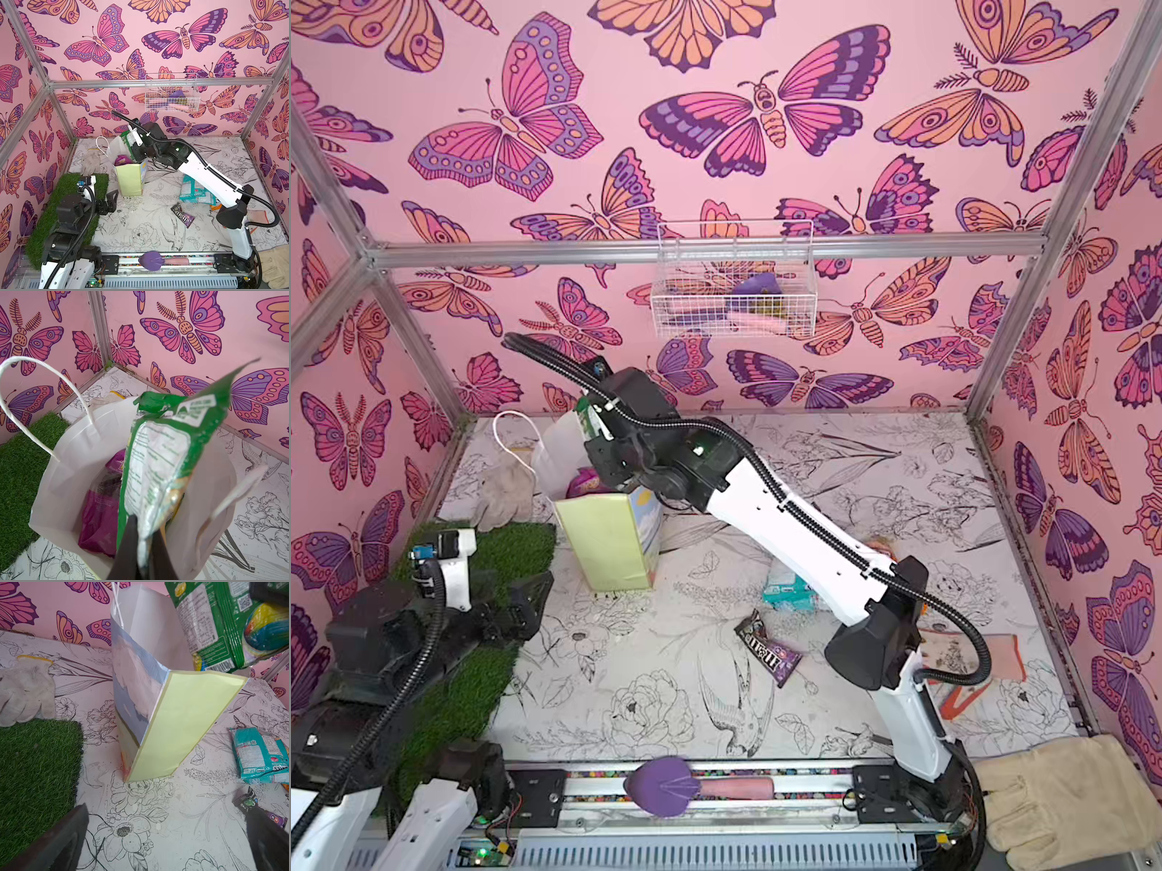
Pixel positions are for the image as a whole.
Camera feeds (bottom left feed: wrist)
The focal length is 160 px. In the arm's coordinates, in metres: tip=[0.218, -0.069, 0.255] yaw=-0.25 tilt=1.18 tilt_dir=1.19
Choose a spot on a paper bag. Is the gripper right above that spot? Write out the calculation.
Paper bag: pixel (184, 721)
Where the gripper would land: (116, 850)
Gap right in the picture ≈ 0.049 m
Gap up in the picture ≈ 0.126 m
Picture right, in the arm's axes = (cos(yaw), sin(yaw)) = (cos(-0.25), sin(-0.25)) = (0.969, -0.247)
Picture up, in the arm's axes = (-sin(yaw), cos(yaw)) = (0.247, 0.969)
Move = gap right · picture right + gap up · picture up = 0.049 · (0.969, -0.247) + 0.126 · (0.247, 0.969) = (0.079, 0.110) m
Goal = tip + move = (0.218, -0.069) + (0.079, 0.110) = (0.297, 0.041) m
Distance to move = √(0.079² + 0.110²) = 0.135 m
Lined up (within 0.02 m)? 0.135 ≥ 0.02, so no
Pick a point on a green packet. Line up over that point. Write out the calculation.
Green packet: pixel (218, 624)
Where the gripper would land: (116, 850)
Gap right in the picture ≈ 0.050 m
Gap up in the picture ≈ 0.178 m
Picture right, in the arm's axes = (cos(yaw), sin(yaw)) = (cos(-0.25), sin(-0.25)) = (0.969, -0.247)
Picture up, in the arm's axes = (-sin(yaw), cos(yaw)) = (0.247, 0.969)
Move = gap right · picture right + gap up · picture up = 0.050 · (0.969, -0.247) + 0.178 · (0.247, 0.969) = (0.092, 0.160) m
Goal = tip + move = (0.218, -0.069) + (0.092, 0.160) = (0.310, 0.091) m
Distance to move = √(0.092² + 0.160²) = 0.185 m
Lined up before moving (within 0.02 m)? 0.185 ≥ 0.02, so no
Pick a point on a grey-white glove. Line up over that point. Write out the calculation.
Grey-white glove: pixel (21, 694)
Where the gripper would land: (116, 850)
Gap right in the picture ≈ -0.256 m
Gap up in the picture ≈ 0.256 m
Picture right, in the arm's axes = (cos(yaw), sin(yaw)) = (cos(-0.25), sin(-0.25)) = (0.969, -0.247)
Picture up, in the arm's axes = (-sin(yaw), cos(yaw)) = (0.247, 0.969)
Move = gap right · picture right + gap up · picture up = -0.256 · (0.969, -0.247) + 0.256 · (0.247, 0.969) = (-0.185, 0.311) m
Goal = tip + move = (0.218, -0.069) + (-0.185, 0.311) = (0.033, 0.242) m
Distance to move = √((-0.185)² + 0.311²) = 0.362 m
Lined up before moving (within 0.02 m)? 0.362 ≥ 0.02, so no
